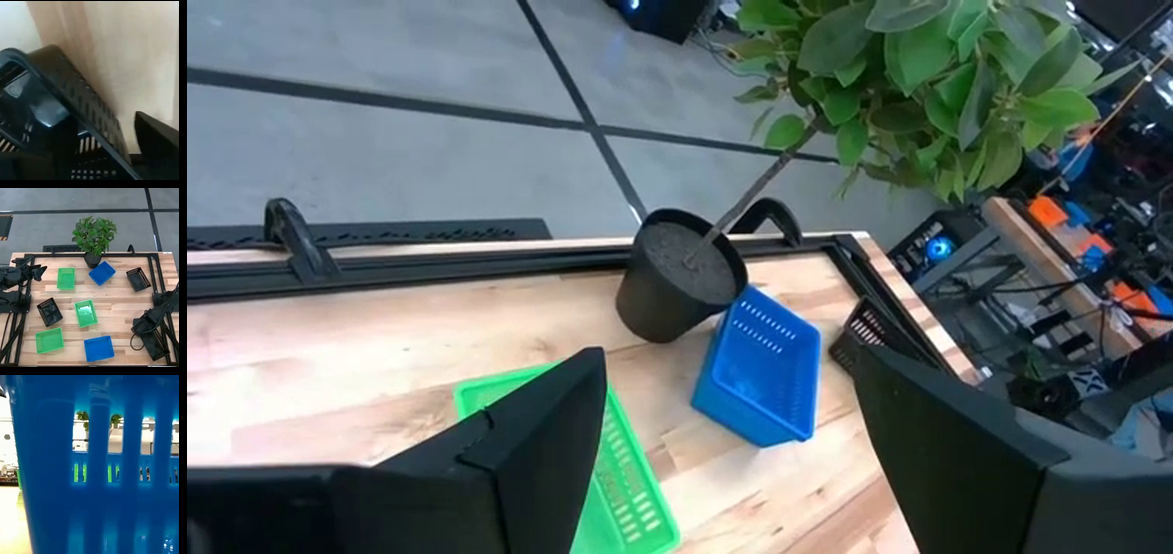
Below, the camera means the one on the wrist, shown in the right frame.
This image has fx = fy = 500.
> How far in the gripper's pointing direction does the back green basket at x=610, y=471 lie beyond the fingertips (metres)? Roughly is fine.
0.22
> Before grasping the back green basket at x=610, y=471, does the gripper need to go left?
Yes.
